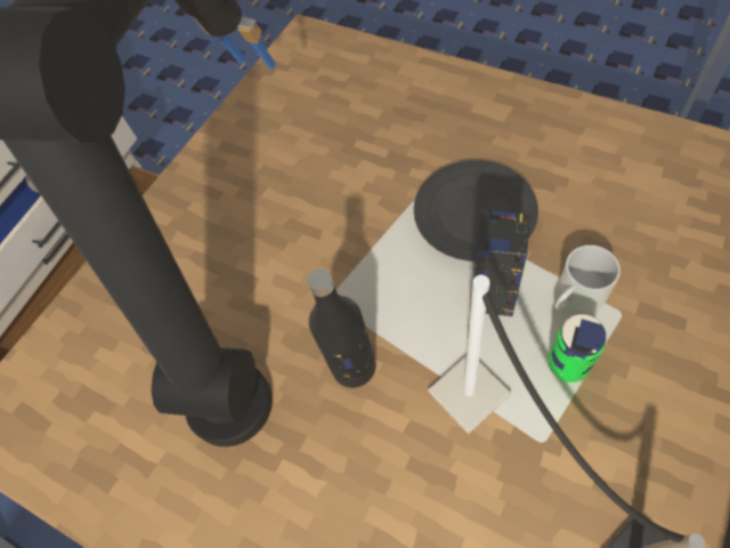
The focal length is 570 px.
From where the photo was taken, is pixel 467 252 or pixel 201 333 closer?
pixel 201 333

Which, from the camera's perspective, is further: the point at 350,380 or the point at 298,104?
the point at 298,104

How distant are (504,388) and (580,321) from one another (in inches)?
6.48

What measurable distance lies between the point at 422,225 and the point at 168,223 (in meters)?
0.510

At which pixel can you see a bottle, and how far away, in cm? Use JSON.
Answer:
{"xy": [340, 332], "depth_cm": 77.4}

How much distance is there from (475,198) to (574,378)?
0.397 meters

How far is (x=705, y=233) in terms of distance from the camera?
3.294ft

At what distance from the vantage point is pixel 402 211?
1110 millimetres

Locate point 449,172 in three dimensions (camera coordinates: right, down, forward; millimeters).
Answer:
(169, -200, 1124)

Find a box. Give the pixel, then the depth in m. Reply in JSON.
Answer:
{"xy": [502, 256], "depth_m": 0.810}

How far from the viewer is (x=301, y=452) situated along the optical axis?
904 millimetres

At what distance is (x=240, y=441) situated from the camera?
908mm

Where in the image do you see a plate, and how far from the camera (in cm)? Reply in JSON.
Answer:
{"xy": [462, 202], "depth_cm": 109.8}

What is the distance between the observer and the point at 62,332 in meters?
1.069

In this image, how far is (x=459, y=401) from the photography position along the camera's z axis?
0.896 meters

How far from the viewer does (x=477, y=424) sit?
34.50 inches

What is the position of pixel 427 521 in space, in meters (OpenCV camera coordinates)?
(0.091, 0.361, 0.831)

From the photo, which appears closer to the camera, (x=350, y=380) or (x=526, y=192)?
(x=350, y=380)

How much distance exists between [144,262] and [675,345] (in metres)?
0.808

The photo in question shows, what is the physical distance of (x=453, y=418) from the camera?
0.896m

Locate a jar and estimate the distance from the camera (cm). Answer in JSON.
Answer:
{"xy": [576, 347], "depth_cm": 80.2}
